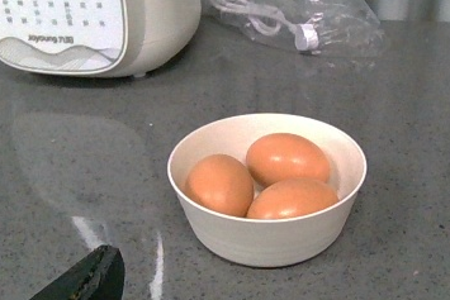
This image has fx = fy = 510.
the round white bowl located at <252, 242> axial distance ahead of gripper	133 mm
fingertip-to-egg located at <218, 181> distance	198 mm
the round white bowl L/R of the jaws	left
